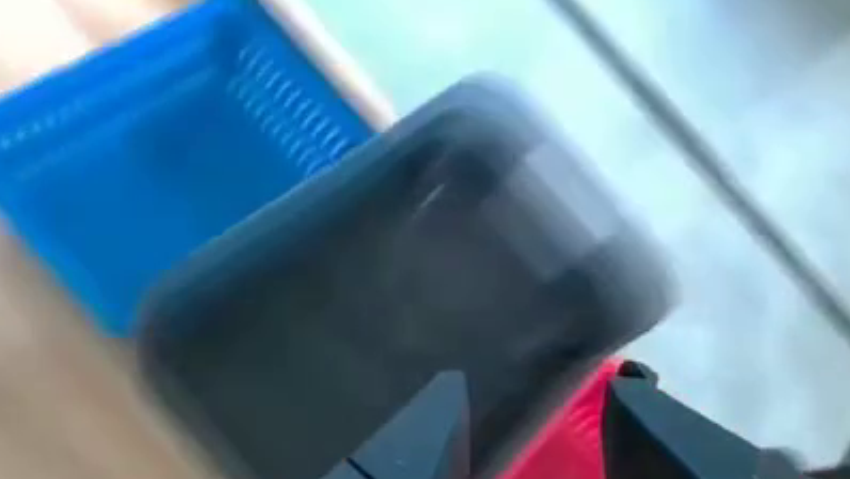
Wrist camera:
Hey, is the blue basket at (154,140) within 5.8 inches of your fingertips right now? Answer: no
